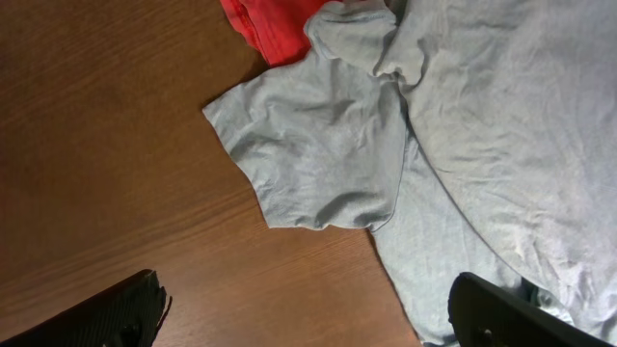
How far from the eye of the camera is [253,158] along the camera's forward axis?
302mm

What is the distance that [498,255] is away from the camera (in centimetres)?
33.6

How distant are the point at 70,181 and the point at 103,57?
0.130 metres

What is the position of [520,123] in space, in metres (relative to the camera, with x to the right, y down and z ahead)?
(0.205, -0.046, 0.296)

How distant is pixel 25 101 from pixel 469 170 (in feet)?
1.404

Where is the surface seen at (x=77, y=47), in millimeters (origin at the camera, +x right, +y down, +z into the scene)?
(-206, -112, 279)

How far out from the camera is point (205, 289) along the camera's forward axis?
351 mm

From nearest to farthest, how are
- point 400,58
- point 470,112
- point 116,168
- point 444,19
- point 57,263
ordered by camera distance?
1. point 400,58
2. point 444,19
3. point 470,112
4. point 116,168
5. point 57,263

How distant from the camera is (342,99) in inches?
11.13

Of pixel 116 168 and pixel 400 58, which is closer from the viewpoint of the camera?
pixel 400 58

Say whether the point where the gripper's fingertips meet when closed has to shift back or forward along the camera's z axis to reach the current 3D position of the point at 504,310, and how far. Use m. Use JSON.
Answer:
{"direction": "back", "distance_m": 0.024}

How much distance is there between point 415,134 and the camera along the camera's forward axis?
11.16 inches

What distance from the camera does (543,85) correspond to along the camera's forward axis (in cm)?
28.8

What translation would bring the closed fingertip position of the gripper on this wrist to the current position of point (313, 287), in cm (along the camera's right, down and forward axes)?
(0.9, 9.6, 26.0)

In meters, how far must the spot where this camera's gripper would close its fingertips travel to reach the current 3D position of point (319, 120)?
0.212

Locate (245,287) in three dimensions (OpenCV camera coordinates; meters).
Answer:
(-0.068, 0.130, 0.352)

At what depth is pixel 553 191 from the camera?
321 millimetres

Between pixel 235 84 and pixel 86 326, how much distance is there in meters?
0.254

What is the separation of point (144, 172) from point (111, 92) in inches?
3.16

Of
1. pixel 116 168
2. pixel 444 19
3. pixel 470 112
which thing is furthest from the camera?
pixel 116 168

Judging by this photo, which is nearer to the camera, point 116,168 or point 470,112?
point 470,112

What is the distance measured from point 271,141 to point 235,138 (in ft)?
0.112

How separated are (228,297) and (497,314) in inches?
13.00

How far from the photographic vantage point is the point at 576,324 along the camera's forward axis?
0.369 m

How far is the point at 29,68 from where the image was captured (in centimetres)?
28.3

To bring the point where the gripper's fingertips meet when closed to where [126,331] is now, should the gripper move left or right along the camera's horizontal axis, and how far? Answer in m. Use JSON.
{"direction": "left", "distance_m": 0.045}
